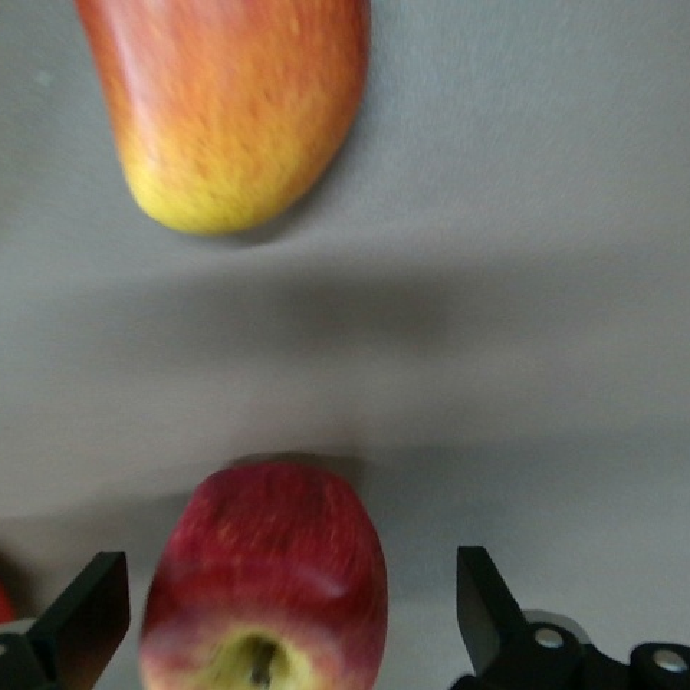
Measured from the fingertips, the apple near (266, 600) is 3.2 cm away.
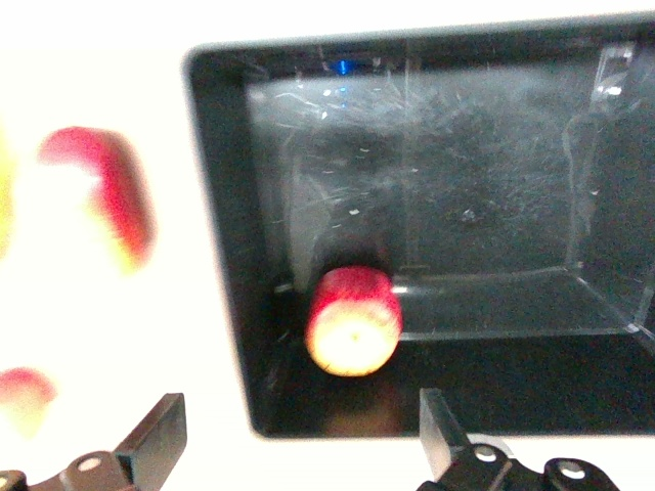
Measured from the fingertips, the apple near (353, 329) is 10.9 cm away.
